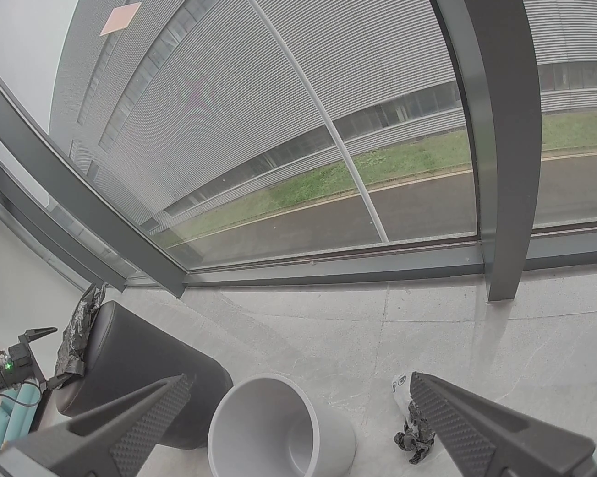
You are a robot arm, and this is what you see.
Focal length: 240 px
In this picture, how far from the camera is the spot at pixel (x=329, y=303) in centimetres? Maybe 71 cm.
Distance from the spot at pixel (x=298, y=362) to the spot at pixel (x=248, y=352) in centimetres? That's roughly 21 cm.
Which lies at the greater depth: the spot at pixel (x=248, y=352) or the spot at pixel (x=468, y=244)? The spot at pixel (x=248, y=352) is farther.
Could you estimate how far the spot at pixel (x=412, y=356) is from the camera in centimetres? Around 48 cm.
